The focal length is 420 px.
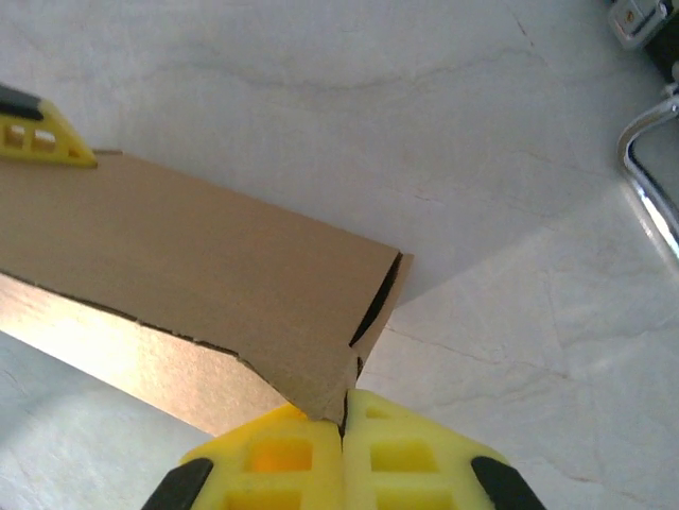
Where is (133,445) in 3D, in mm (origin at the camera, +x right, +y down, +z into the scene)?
(-135, 127, 278)

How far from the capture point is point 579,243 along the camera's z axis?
0.749ft

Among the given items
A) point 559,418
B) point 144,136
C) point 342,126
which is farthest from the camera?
point 144,136

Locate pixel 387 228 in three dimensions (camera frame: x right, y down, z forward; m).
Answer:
(0.032, -0.017, 0.252)

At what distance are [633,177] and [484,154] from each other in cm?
7.7

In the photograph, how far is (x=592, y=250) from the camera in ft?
0.744

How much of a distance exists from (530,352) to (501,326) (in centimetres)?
2.1

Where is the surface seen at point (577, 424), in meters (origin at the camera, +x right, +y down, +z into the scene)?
(0.131, 0.090, 0.222)

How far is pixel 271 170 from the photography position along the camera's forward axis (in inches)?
10.68

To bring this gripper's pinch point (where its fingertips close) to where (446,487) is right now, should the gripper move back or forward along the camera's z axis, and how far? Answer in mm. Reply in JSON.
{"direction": "back", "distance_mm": 35}

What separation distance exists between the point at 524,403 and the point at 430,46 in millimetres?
216

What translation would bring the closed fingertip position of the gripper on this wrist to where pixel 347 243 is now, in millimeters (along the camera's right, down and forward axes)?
(6, -42, 137)

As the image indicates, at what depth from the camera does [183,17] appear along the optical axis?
294 mm

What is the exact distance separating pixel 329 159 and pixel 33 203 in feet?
0.521

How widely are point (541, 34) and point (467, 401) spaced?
0.709 feet

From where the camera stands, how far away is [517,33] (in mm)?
244

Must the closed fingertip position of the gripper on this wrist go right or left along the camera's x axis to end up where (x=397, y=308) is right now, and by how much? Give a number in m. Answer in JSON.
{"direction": "right", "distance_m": 0.036}

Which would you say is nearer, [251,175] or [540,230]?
[540,230]

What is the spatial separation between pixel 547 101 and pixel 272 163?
0.169 metres

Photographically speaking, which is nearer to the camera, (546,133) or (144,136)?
(546,133)

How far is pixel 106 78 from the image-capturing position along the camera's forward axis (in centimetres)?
30.4

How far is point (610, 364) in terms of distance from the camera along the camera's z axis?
22.1 cm

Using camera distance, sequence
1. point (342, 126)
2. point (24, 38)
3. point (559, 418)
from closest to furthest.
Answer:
point (559, 418), point (342, 126), point (24, 38)

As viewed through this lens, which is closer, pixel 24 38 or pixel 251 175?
pixel 251 175

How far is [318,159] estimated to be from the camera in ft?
0.868

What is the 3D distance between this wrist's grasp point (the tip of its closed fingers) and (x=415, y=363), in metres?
0.159

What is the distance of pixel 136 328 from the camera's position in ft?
0.332
